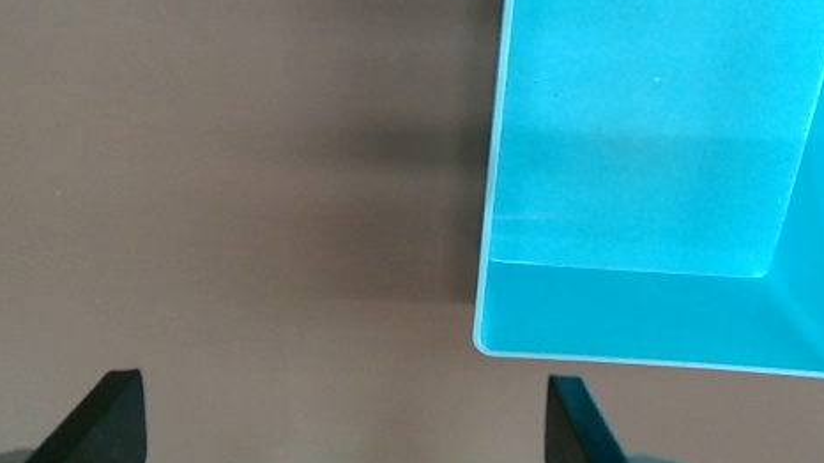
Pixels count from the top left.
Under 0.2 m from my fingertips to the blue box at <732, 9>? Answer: no
